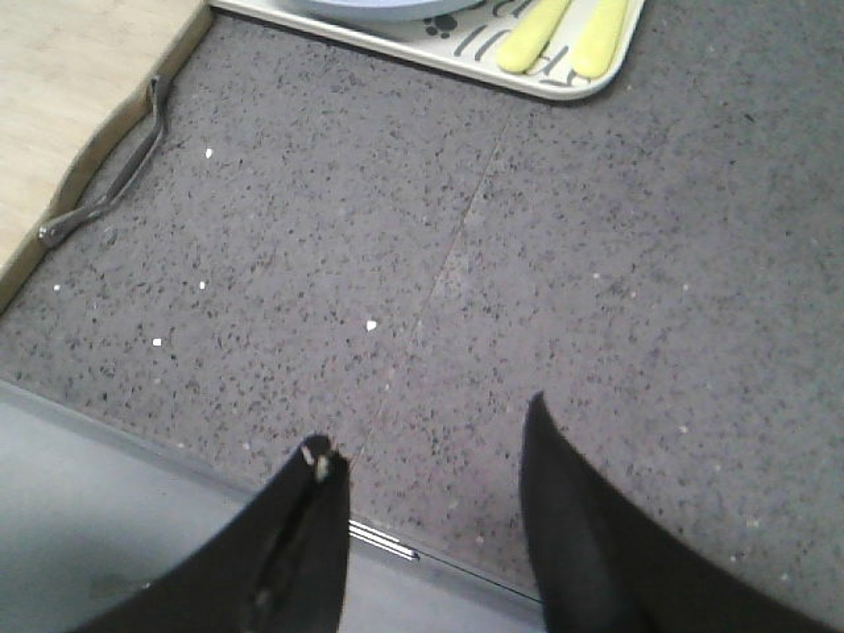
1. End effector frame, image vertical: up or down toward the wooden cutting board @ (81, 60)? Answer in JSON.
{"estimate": "up"}
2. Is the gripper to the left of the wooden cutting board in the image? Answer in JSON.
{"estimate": false}
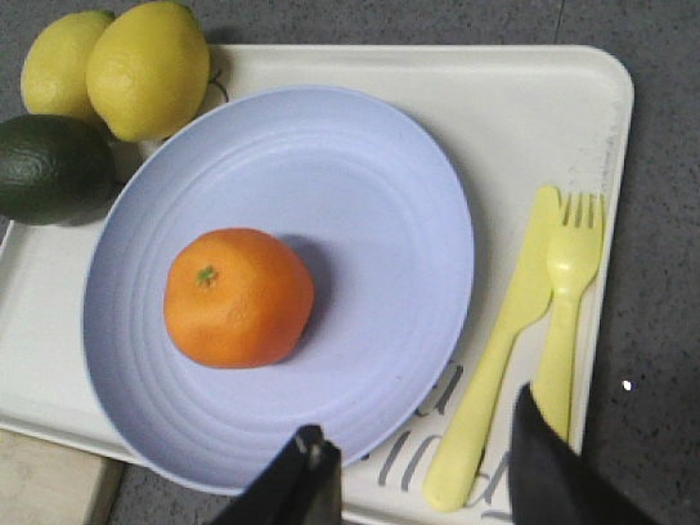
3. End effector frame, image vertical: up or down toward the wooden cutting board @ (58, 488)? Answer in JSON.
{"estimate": "down"}
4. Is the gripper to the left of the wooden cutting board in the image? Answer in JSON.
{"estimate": false}
